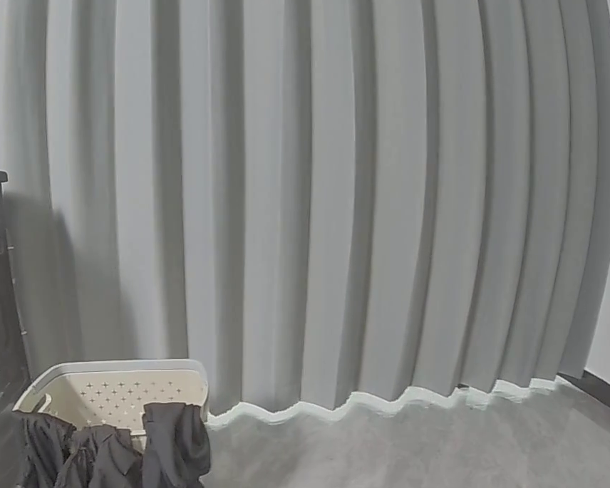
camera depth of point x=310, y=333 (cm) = 121.9
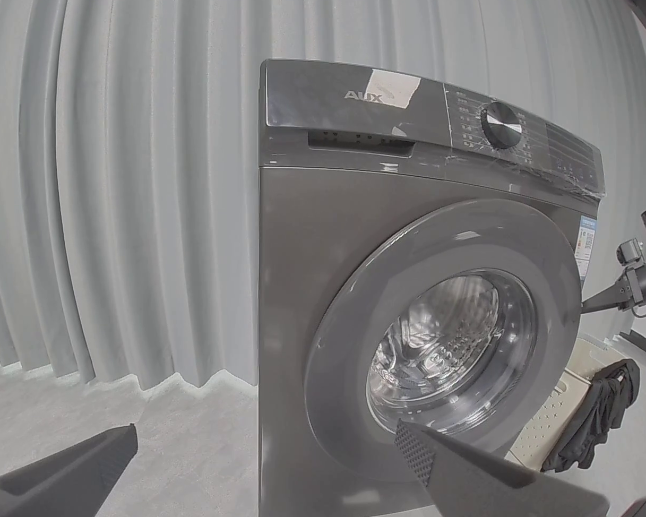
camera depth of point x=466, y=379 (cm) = 50.6
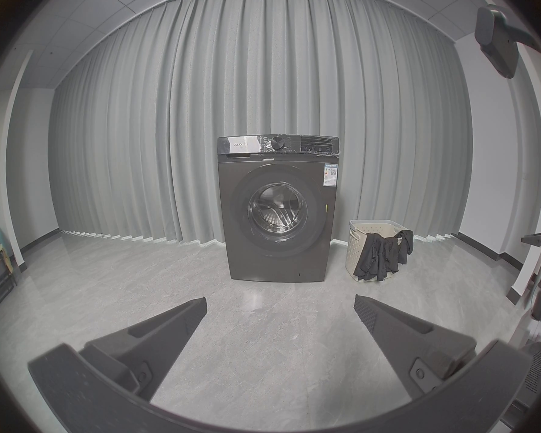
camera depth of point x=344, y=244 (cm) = 140.2
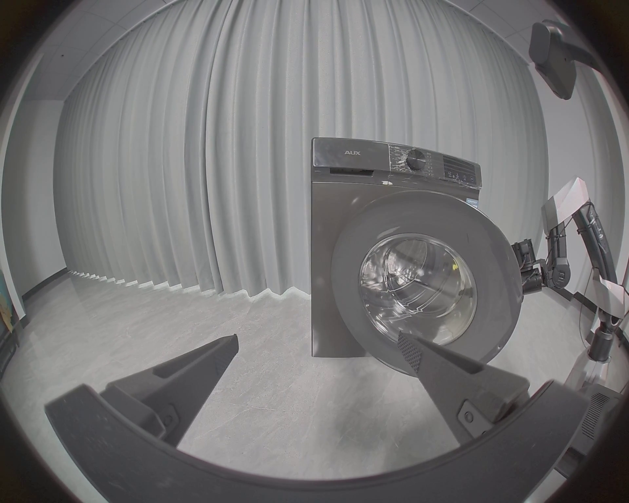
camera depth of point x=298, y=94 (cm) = 74.5
